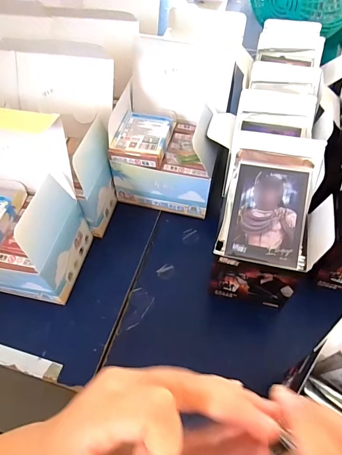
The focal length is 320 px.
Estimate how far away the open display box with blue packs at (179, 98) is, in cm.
44.4
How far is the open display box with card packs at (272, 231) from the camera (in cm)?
37.0
